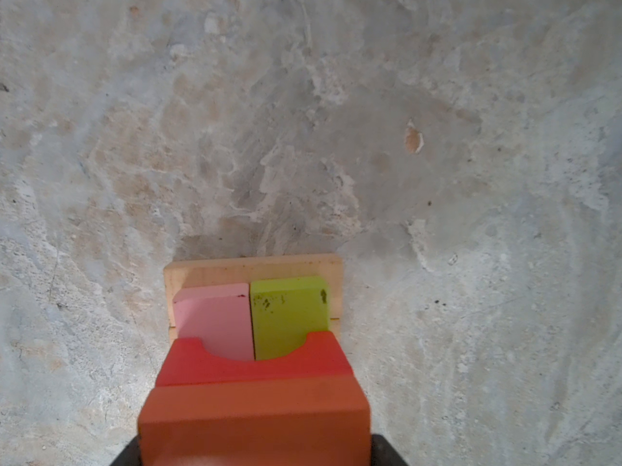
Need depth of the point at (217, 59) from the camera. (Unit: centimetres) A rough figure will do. Approximately 13 cm
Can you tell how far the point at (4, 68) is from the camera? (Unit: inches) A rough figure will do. Approximately 5 in
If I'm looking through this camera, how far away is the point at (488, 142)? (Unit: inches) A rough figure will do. Approximately 6 in
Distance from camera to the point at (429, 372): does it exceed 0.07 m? Yep
